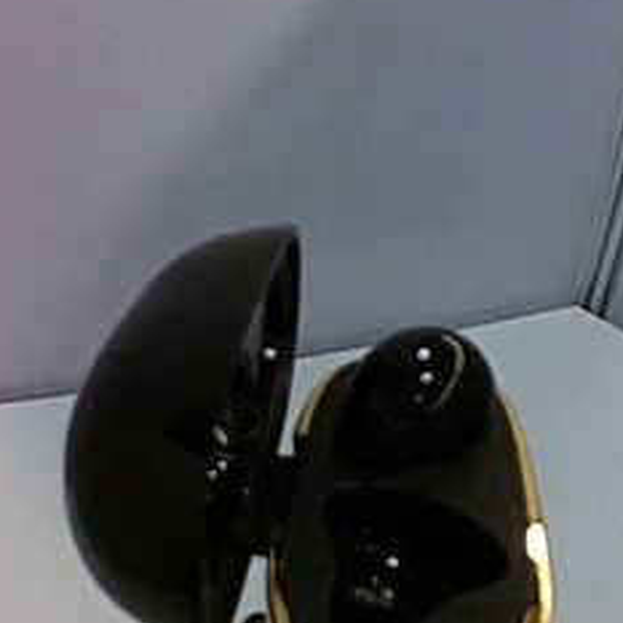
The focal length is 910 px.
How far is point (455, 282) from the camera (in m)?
0.897
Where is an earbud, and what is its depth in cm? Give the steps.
Position in the image: (418, 397)
Opposite edges: (346, 398), (493, 398)
Span in the image = 493 - 346 = 147 px
Actual span ≈ 1.3 cm
Distance from the camera = focal length · actual span / span in the image = 910 · 1.3 / 147 = 8.0 cm
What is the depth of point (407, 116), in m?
0.781
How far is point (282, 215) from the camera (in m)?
0.725
